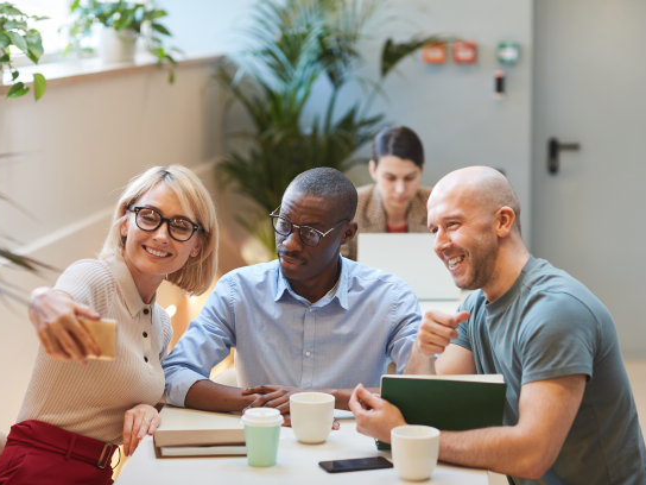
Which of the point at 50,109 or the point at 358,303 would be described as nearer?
the point at 358,303

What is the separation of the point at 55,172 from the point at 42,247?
12.4 inches

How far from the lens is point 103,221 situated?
13.2ft

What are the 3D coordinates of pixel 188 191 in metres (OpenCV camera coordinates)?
(-0.34, -0.13, 2.34)

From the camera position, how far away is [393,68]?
5742mm

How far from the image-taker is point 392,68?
18.5 ft

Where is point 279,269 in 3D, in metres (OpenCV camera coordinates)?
(-0.12, 0.07, 2.58)

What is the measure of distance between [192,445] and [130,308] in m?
0.47

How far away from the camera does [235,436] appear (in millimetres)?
1951

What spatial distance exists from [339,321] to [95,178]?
183 cm

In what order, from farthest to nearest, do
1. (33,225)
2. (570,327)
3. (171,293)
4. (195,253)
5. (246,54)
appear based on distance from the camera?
1. (246,54)
2. (171,293)
3. (33,225)
4. (195,253)
5. (570,327)

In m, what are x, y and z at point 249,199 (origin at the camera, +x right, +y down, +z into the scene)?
(-0.47, -0.28, 6.07)

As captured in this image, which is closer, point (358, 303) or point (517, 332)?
point (517, 332)

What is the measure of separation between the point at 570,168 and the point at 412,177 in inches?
83.2

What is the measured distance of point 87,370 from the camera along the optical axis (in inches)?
85.3

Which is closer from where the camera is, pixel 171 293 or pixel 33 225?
pixel 33 225

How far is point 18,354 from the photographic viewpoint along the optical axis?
3.15 meters

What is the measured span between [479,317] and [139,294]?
835 mm

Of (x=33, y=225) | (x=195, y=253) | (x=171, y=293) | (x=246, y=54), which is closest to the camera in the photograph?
(x=195, y=253)

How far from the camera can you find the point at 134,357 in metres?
2.24

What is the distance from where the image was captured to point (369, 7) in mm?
5675

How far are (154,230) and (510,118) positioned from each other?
3.83 m

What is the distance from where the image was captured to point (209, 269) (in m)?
2.47
